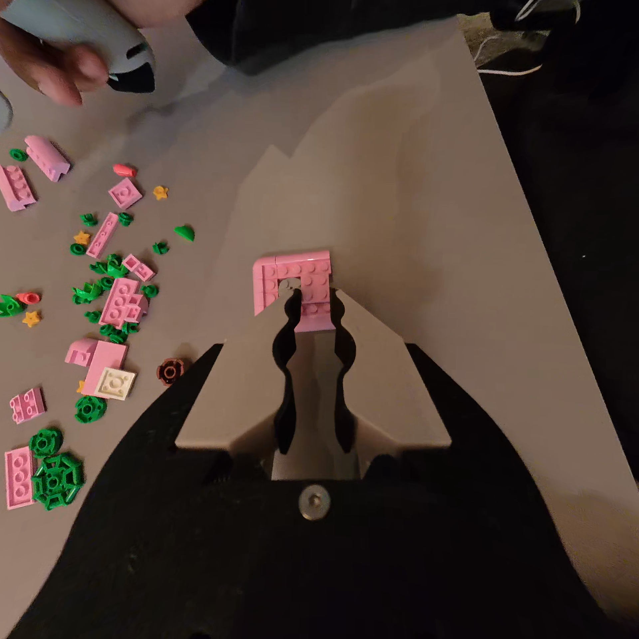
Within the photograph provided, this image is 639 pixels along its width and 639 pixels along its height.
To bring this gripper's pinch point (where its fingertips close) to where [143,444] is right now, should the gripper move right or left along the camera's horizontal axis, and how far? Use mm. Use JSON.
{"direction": "left", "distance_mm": 42}

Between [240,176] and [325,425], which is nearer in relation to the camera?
[325,425]

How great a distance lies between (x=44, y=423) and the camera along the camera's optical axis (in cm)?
16.2

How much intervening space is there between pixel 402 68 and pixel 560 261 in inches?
6.45

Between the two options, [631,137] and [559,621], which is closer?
[559,621]

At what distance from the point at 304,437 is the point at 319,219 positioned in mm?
131

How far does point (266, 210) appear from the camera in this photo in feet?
0.573

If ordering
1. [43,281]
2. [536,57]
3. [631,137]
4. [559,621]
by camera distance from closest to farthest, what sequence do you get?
1. [559,621]
2. [631,137]
3. [43,281]
4. [536,57]

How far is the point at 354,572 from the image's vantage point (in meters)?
0.042

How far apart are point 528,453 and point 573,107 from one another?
7.73 inches

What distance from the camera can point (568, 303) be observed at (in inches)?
6.13

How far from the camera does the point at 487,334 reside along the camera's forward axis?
15.2 centimetres

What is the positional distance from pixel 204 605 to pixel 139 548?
0.58 inches

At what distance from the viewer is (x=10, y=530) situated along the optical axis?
0.154 m

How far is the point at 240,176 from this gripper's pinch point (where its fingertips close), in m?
0.101

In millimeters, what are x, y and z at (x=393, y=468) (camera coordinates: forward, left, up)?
(59, -16, -33)

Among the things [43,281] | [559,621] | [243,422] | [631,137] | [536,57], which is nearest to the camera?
[559,621]

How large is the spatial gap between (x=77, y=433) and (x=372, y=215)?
0.222 m

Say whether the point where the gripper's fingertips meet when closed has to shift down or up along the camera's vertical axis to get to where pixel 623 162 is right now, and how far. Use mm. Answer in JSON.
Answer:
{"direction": "up", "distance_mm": 66}

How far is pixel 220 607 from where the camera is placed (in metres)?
0.039

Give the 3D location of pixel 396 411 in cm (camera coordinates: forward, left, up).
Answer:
(7.2, -2.1, -2.5)

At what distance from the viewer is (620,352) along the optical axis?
14.2 cm

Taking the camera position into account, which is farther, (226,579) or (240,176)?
(240,176)

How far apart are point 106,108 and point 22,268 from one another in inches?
5.07

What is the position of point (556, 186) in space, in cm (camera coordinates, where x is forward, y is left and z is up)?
(15.8, -13.9, 7.9)

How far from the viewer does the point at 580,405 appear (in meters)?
0.142

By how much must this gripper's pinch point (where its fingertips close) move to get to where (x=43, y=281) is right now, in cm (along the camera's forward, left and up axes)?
(2.5, 18.3, 1.1)
